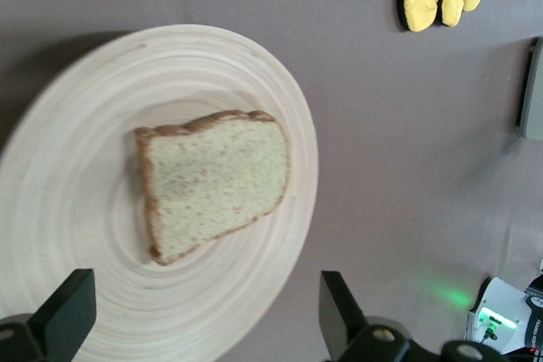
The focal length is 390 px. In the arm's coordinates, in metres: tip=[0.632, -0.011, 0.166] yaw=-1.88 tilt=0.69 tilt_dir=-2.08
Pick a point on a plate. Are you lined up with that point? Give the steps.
Plate: at (57, 234)
Spot straight below the gripper: (81, 200)
Offset right in the image ≈ -0.021 m
Offset up in the image ≈ -0.019 m
Image right, in the arm's axes = (cos(yaw), sin(yaw)) = (cos(-1.88), sin(-1.88)) = (-0.304, -0.953)
Image up, in the arm's axes = (-sin(yaw), cos(yaw)) = (0.953, -0.304)
Move = offset right × image right + offset up × image up = -0.021 × (-0.304, -0.953) + (-0.019) × (0.953, -0.304) = (-0.012, 0.026) m
Target = tip + move = (0.632, -0.011) + (-0.012, 0.026) = (0.620, 0.015) m
Distance to move = √((-0.012)² + 0.026²) = 0.029 m
Lined up (within 0.02 m)? 0.029 ≥ 0.02, so no
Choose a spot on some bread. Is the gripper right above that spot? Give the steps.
Bread: at (213, 182)
Spot straight below the gripper: (81, 200)
Offset right in the image ≈ 0.107 m
Offset up in the image ≈ -0.007 m (measured in the arm's xy plane; from this camera angle, the point appears above the landing spot)
Image right, in the arm's axes = (cos(yaw), sin(yaw)) = (cos(-1.88), sin(-1.88)) = (-0.304, -0.953)
Image up, in the arm's axes = (-sin(yaw), cos(yaw)) = (0.953, -0.304)
Move = offset right × image right + offset up × image up = 0.107 × (-0.304, -0.953) + (-0.007) × (0.953, -0.304) = (-0.039, -0.100) m
Target = tip + move = (0.632, -0.011) + (-0.039, -0.100) = (0.593, -0.111) m
Distance to move = √((-0.039)² + (-0.100)²) = 0.107 m
Lined up (within 0.02 m)? 0.107 ≥ 0.02, so no
